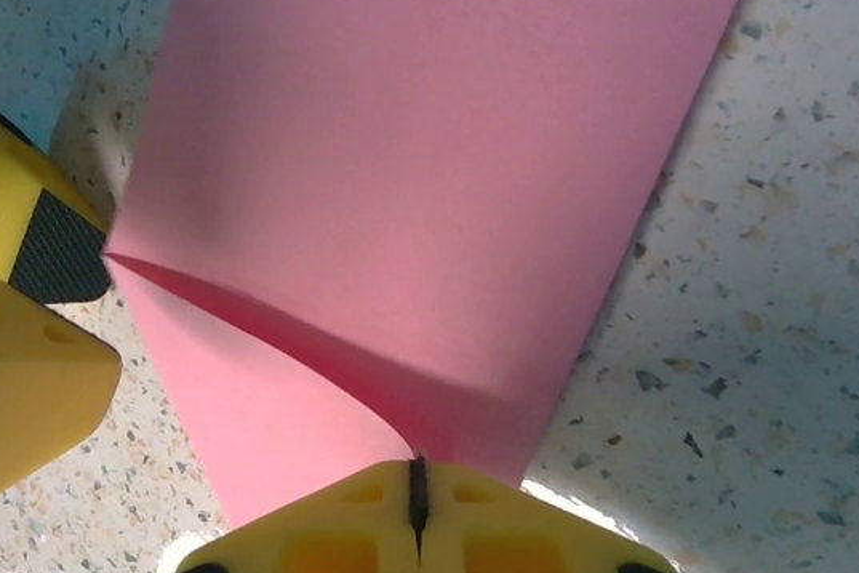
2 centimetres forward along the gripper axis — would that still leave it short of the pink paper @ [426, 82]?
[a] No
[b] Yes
b

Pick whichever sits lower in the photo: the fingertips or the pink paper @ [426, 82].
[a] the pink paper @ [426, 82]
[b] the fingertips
b

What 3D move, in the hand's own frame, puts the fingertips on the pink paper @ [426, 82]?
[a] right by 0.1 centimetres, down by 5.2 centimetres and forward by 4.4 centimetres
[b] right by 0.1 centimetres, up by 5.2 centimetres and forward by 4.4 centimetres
b

